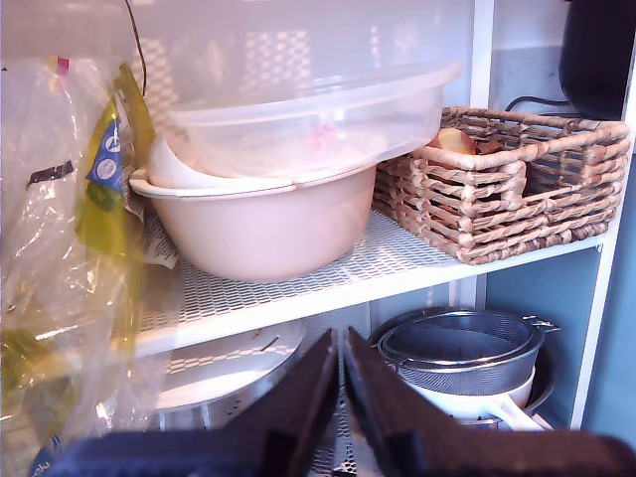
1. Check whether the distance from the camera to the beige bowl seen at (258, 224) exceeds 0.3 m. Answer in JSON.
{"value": true}
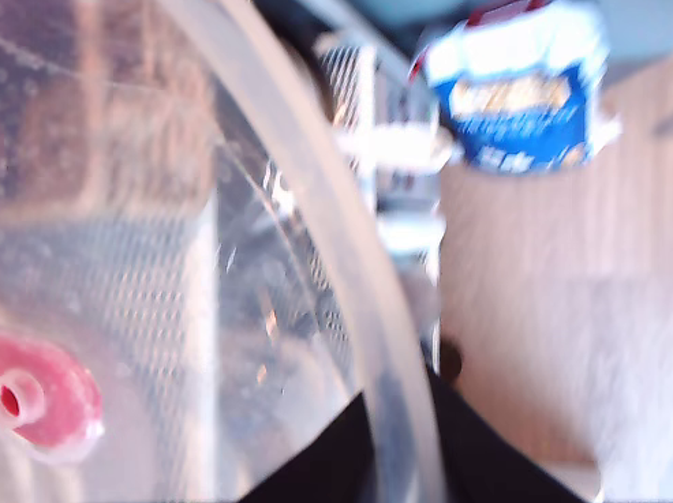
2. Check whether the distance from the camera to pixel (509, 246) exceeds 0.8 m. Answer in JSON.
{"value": true}
